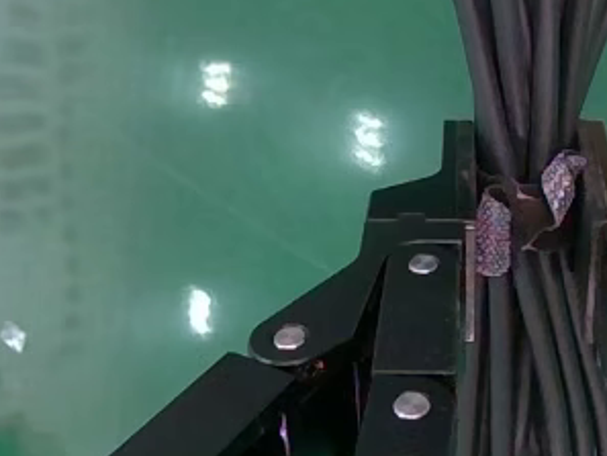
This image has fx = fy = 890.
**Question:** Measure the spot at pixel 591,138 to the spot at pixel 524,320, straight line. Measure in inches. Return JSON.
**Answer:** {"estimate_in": 1.4}

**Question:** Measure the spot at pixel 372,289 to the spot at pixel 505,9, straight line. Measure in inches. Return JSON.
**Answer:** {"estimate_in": 2.1}

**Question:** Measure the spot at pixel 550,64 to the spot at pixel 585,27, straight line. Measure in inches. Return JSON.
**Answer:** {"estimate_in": 0.3}

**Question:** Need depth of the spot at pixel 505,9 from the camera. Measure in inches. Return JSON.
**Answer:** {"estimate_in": 5.6}

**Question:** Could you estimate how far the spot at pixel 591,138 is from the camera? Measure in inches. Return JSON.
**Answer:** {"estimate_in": 6.0}

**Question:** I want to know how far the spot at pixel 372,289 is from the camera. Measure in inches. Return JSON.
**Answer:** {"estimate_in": 4.8}

